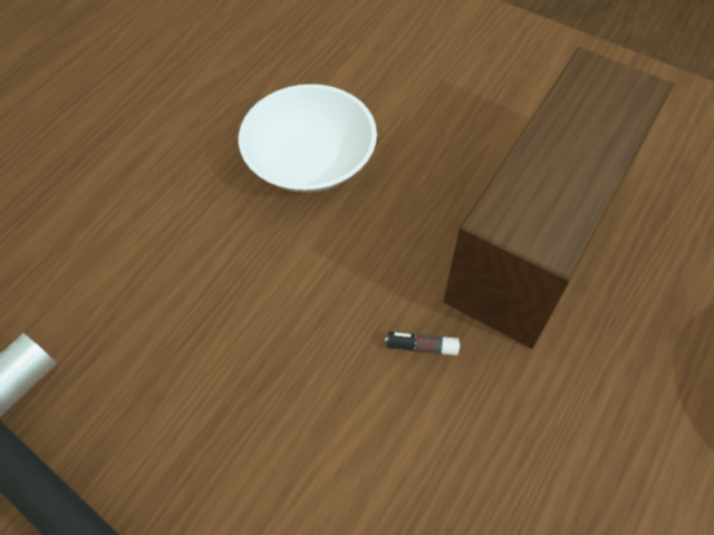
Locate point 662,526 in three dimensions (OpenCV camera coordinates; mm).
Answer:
(165, 140, 353)

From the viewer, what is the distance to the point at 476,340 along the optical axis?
40.9 centimetres

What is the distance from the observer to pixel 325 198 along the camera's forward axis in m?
0.467

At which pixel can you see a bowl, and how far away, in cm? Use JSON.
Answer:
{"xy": [307, 137], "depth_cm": 49.1}

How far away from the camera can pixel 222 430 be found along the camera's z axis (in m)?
0.383

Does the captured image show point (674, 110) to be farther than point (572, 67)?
Yes

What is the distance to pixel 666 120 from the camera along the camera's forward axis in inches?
19.66

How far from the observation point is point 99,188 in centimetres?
47.4

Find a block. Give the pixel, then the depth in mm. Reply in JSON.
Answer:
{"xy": [551, 195], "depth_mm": 355}

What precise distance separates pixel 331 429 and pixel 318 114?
23.8cm

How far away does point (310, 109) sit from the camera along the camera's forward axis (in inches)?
19.36

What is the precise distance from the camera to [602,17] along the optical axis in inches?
71.56

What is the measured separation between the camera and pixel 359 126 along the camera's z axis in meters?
0.477

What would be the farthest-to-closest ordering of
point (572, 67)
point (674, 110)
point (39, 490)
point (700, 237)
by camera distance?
point (674, 110), point (700, 237), point (572, 67), point (39, 490)

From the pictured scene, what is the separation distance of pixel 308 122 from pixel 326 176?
0.170 feet

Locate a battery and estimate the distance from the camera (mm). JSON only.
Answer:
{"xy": [423, 343], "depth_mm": 398}

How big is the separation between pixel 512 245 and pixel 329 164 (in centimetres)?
18.3

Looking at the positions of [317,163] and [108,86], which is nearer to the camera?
[317,163]

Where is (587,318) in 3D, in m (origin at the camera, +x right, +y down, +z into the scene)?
(0.147, 0.032, 0.416)

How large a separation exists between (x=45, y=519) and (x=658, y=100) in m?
0.414
